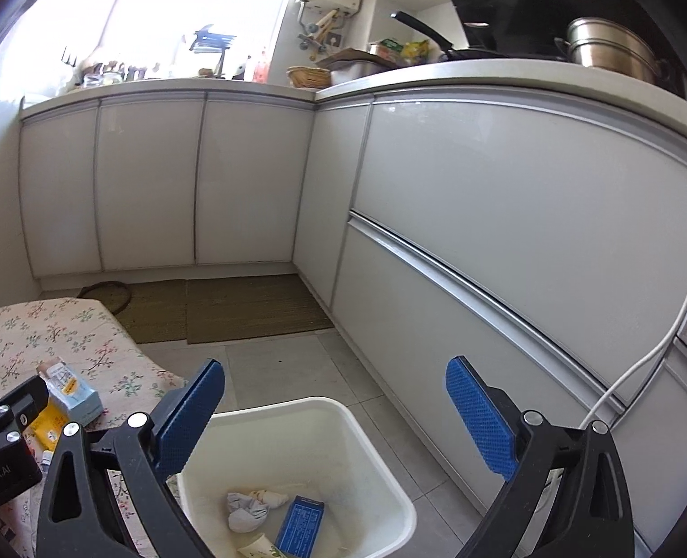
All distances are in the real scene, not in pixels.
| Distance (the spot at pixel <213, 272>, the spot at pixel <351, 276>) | 61.2 centimetres |
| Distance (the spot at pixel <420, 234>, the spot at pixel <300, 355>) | 49.4 centimetres |
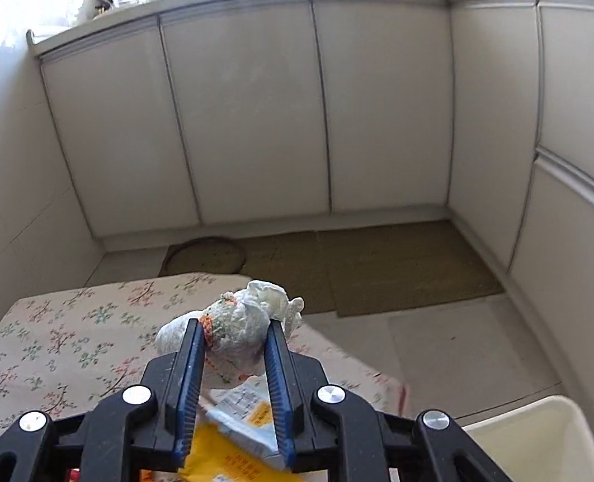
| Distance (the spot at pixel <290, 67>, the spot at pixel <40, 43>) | 73.5 centimetres |
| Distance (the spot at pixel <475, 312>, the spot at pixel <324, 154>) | 59.0 centimetres |
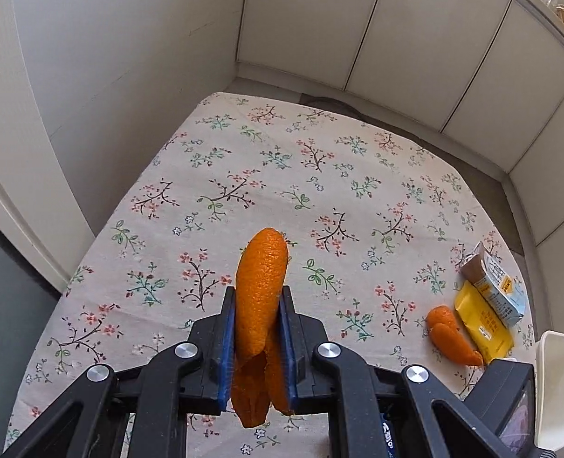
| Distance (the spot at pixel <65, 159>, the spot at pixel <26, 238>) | 20.7 centimetres |
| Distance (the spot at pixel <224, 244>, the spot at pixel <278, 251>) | 17.9 centimetres |
